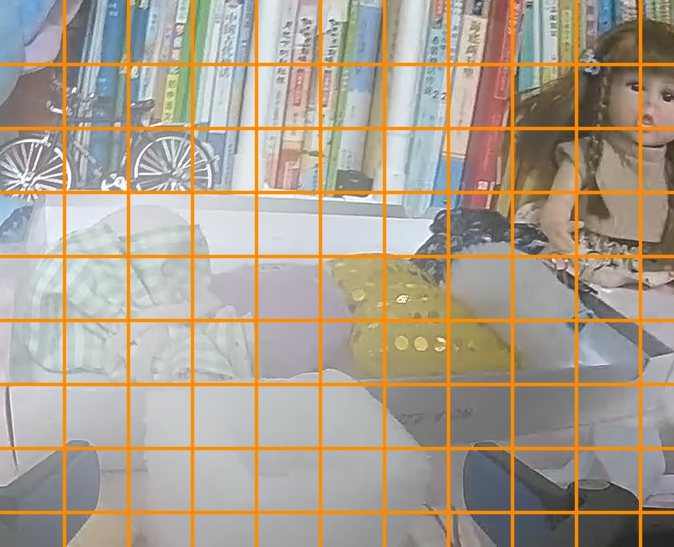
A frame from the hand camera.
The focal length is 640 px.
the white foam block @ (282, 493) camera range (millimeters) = 137
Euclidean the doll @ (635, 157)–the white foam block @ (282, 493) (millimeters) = 438
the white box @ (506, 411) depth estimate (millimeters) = 249
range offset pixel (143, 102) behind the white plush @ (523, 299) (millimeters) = 174
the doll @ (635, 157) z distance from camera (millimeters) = 468
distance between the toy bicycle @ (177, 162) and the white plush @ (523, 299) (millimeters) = 292
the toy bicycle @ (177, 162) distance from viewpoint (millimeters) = 467
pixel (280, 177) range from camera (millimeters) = 544
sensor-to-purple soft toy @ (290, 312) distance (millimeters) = 268
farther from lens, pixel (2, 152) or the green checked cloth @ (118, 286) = pixel (2, 152)
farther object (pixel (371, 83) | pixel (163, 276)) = pixel (371, 83)
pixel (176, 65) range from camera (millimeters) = 469
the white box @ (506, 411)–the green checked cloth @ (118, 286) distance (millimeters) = 157
